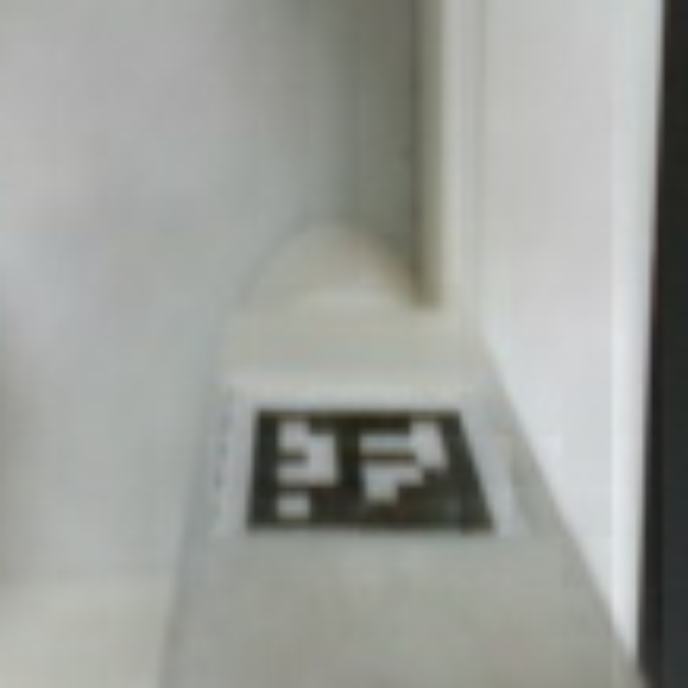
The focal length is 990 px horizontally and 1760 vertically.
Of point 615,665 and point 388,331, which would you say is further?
point 388,331

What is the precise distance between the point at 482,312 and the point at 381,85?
28 mm

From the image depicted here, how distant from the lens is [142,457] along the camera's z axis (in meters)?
0.146

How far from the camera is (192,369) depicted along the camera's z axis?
14.4 cm

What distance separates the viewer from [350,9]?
139 mm

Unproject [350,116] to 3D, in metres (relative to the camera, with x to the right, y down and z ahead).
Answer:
(0.001, -0.018, 0.141)

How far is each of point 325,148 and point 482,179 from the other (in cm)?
2.8

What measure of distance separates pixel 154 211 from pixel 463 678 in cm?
8.6

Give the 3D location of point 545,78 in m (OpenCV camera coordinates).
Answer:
(0.024, -0.018, 0.119)

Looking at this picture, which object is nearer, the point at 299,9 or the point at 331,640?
the point at 331,640

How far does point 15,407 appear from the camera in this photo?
0.144 m

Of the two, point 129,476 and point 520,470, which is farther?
point 129,476

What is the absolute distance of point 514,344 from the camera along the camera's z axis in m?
0.124

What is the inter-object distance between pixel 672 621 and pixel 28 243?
102mm

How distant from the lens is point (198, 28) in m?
0.138

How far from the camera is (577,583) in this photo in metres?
0.076

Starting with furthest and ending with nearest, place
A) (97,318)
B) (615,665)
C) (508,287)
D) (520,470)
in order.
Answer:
(97,318) → (508,287) → (520,470) → (615,665)

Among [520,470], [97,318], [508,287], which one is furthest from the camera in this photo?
[97,318]

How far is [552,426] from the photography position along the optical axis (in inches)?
4.92

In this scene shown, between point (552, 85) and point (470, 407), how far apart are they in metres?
0.028

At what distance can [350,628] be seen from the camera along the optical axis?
7.1 cm

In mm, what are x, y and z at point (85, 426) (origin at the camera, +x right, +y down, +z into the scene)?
(-38, 7, 145)

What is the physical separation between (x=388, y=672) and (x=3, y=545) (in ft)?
0.319
